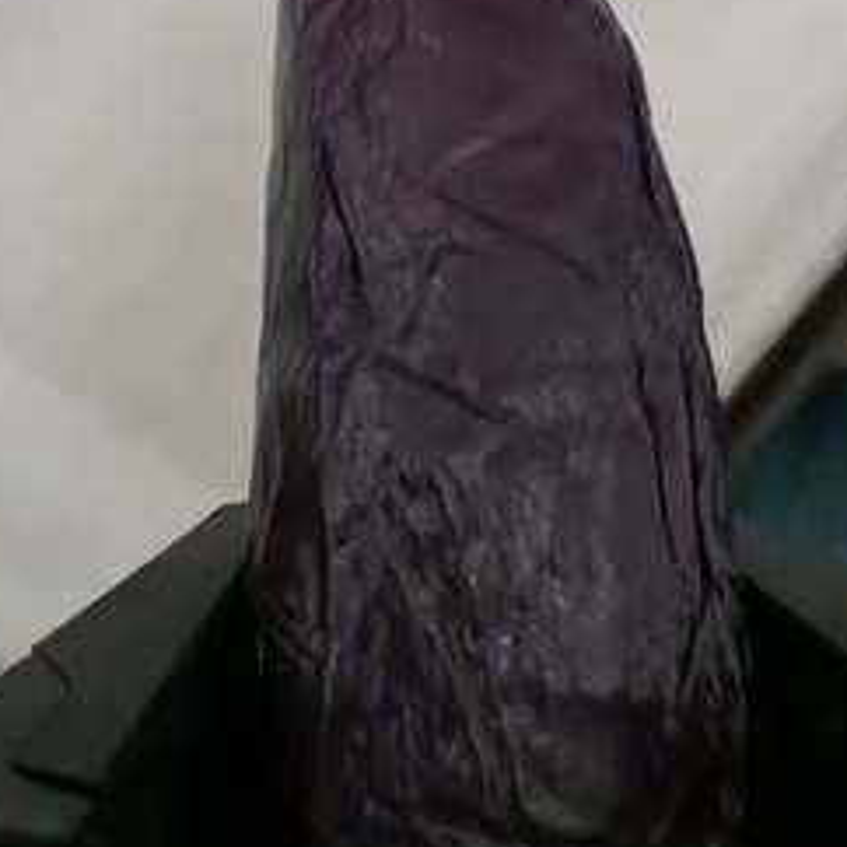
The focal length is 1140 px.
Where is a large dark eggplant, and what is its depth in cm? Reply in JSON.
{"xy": [498, 593], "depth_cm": 7.1}
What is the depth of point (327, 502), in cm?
7.5
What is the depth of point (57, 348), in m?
0.21
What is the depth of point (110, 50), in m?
0.20
